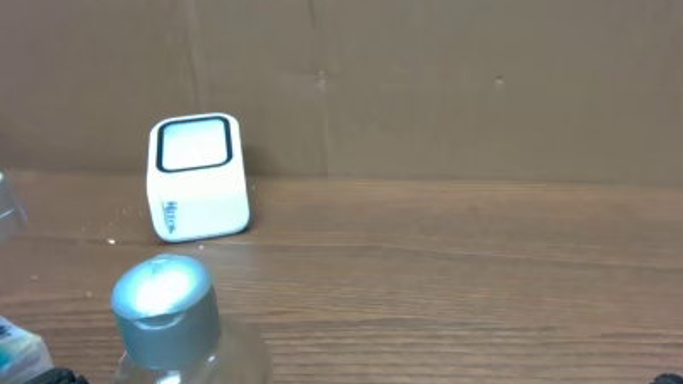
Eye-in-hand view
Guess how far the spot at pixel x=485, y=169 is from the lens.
Approx. 61 cm.
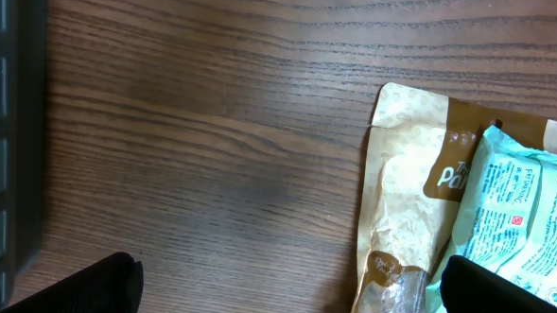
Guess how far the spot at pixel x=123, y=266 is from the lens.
Approx. 9 cm.
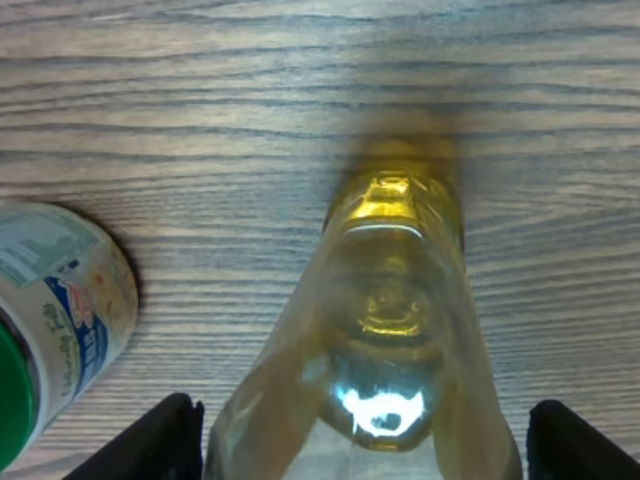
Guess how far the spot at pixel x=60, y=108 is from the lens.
Approx. 19 cm.
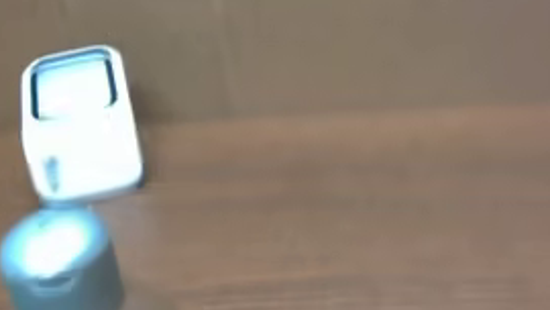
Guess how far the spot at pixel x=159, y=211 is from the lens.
Approx. 50 cm.
